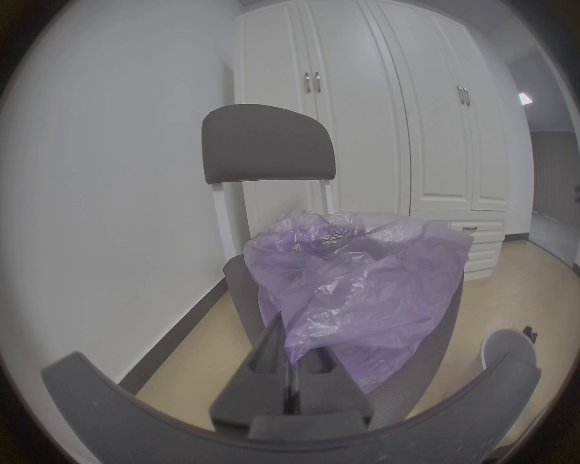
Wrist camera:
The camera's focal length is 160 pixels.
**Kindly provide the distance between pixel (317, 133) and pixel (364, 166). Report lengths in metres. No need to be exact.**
~0.29 m

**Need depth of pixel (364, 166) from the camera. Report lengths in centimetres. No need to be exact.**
~60 cm

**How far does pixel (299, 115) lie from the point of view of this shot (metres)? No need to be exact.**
~0.39 m

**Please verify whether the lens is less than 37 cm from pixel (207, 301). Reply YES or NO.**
NO

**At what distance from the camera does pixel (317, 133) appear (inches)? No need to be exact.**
~17 in

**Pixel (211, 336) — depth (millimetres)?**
~577 mm

